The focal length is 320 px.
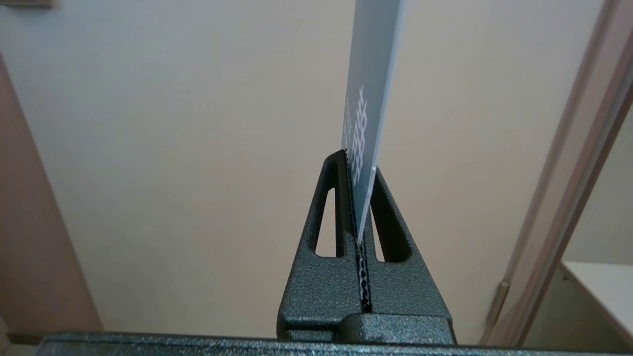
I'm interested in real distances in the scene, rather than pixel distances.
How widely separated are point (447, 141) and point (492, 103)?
0.083m

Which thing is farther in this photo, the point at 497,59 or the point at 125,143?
the point at 125,143

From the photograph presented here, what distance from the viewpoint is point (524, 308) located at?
23.89 inches

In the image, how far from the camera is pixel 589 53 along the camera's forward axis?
0.425m

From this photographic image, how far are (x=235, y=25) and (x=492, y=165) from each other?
45.4 cm

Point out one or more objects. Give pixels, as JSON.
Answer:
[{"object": "sign", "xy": [370, 84]}]

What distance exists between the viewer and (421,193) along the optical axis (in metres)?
0.547

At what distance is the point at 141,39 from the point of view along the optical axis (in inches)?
18.63

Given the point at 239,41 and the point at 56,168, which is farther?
the point at 56,168

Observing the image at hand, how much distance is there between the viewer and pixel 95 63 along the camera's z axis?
49.4 centimetres

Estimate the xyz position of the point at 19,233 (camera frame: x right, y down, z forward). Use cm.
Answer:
(-65.6, 11.8, 68.8)

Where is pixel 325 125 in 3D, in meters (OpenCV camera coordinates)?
(0.012, -0.086, 0.510)

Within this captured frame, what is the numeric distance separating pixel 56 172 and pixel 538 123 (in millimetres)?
838

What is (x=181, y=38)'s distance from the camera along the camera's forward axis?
469mm

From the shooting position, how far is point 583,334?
1.981 feet

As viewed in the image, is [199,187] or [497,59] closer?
[497,59]

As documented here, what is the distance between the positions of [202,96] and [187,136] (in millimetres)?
77

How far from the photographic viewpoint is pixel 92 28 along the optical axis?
0.470 metres
